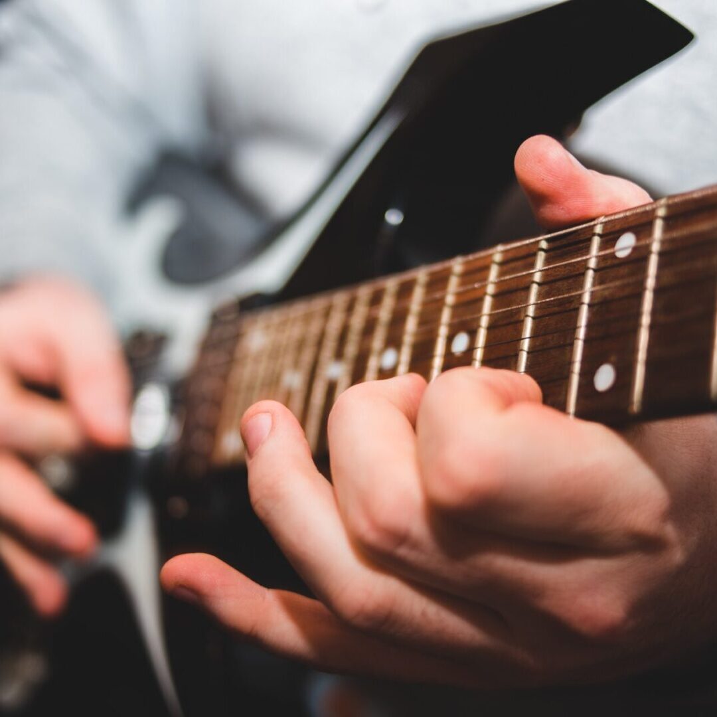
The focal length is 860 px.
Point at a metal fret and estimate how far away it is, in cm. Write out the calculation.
Position in the image: (646, 307)
Edges: (634, 412), (664, 199)
Span in pixels = sqrt((664 - 634)^2 + (412 - 199)^2) = 215 px
Actual span ≈ 4.9 cm
Distance = focal length * actual span / span in pixels = 860 * 4.9 / 215 = 19.6 cm
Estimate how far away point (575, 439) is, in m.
0.186
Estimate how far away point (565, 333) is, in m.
0.211
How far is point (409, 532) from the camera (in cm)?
19.8
